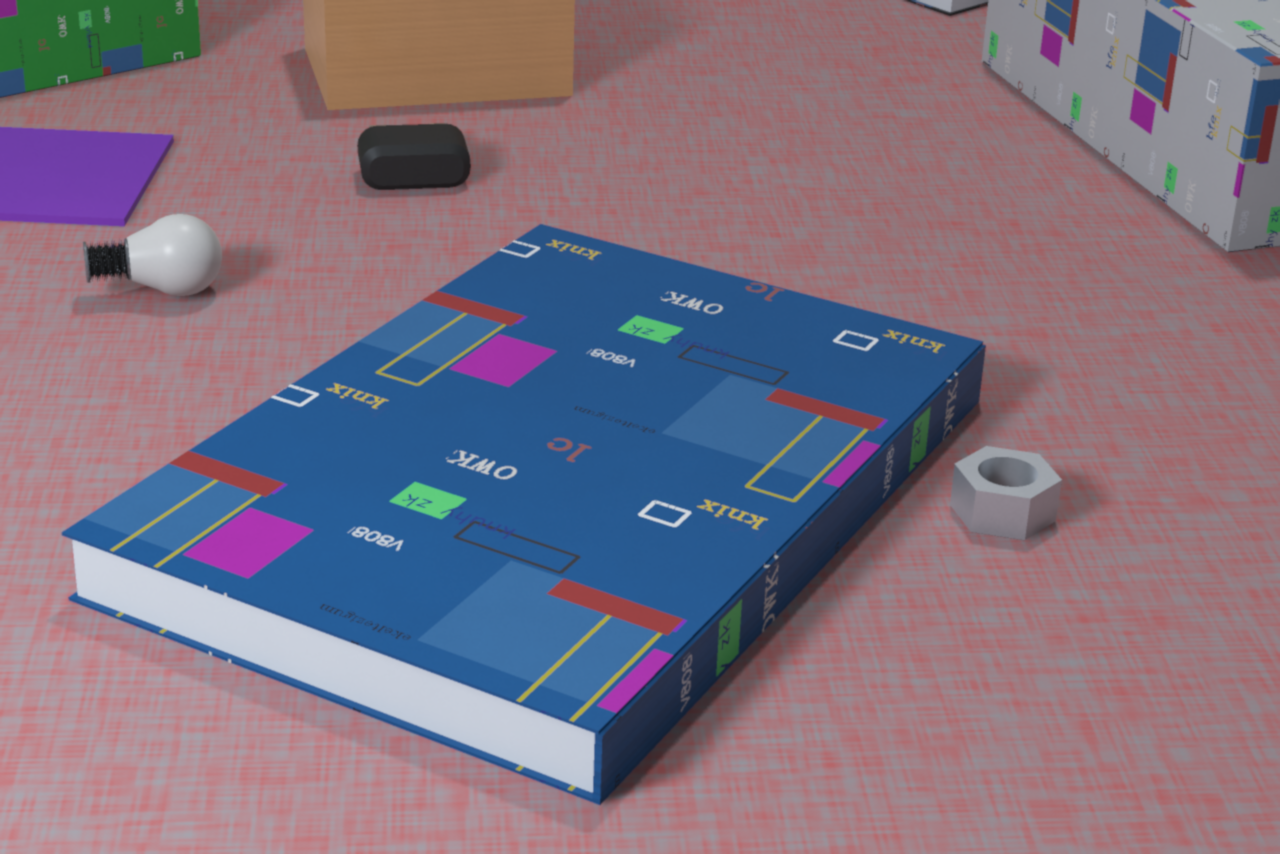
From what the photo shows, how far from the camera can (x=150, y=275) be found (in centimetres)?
72.1

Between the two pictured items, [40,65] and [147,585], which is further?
[40,65]

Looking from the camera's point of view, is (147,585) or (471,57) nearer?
(147,585)

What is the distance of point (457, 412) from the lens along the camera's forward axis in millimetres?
629

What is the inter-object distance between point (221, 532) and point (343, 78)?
34.9 centimetres

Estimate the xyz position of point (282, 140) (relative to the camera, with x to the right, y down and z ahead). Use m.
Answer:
(-0.135, -0.108, 0.854)

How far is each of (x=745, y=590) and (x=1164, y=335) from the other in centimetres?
23.9

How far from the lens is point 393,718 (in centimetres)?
53.6

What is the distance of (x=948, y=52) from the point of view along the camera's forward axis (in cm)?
96.8

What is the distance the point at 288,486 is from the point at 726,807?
153 millimetres

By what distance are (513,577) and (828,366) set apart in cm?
14.7

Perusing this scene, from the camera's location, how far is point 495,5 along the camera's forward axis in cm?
88.0

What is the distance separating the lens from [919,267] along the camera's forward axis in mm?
774

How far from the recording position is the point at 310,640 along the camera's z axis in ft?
1.77

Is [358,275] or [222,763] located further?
[358,275]

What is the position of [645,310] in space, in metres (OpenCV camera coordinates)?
(0.002, -0.036, 0.690)

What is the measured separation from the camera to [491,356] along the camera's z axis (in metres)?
0.66
